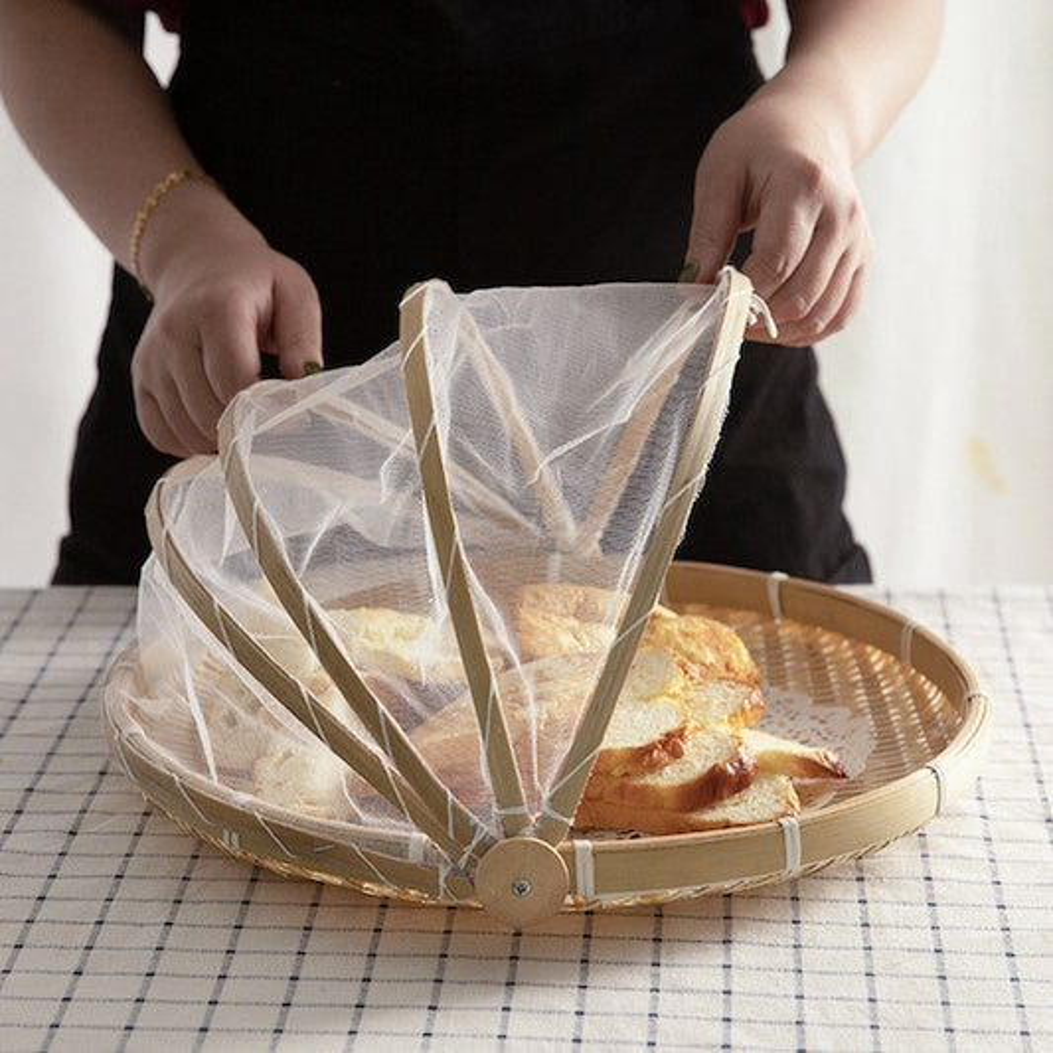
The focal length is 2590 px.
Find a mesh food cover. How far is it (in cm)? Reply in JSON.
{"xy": [431, 579], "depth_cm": 113.6}
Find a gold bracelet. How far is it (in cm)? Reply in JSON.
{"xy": [149, 212], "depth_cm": 136.7}
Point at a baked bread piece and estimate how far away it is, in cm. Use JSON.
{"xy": [556, 722], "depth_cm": 108.5}
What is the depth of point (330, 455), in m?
1.202
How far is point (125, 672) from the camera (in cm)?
125.0
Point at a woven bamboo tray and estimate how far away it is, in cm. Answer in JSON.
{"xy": [520, 842], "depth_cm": 104.5}
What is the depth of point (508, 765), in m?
1.044
